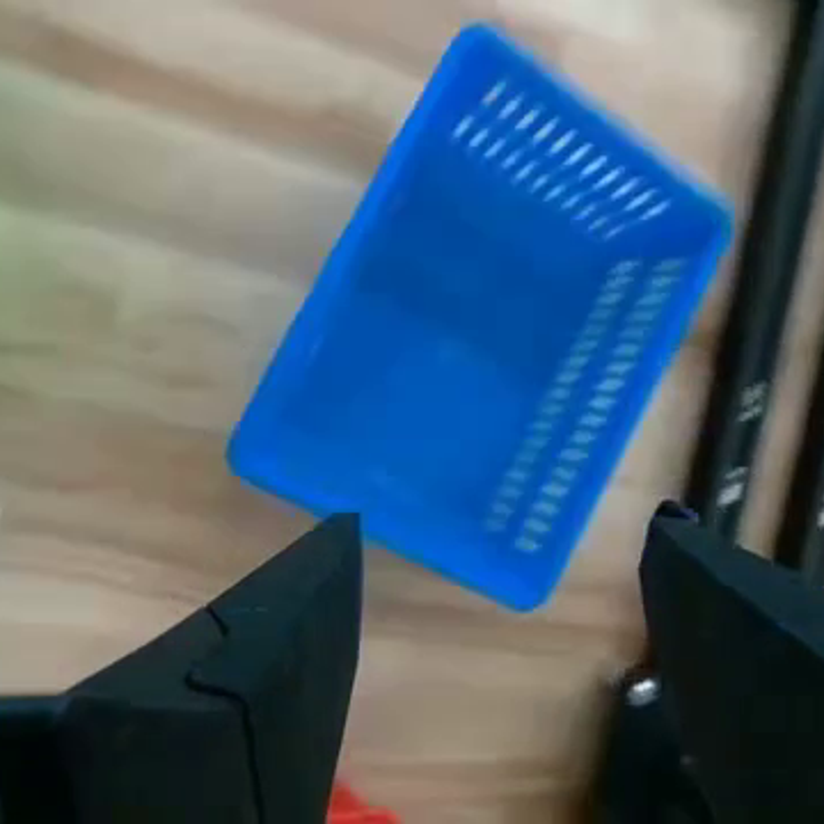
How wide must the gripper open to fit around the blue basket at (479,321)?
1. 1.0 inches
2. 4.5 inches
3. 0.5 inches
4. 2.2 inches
2
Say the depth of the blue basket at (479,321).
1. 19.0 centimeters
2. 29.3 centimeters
2
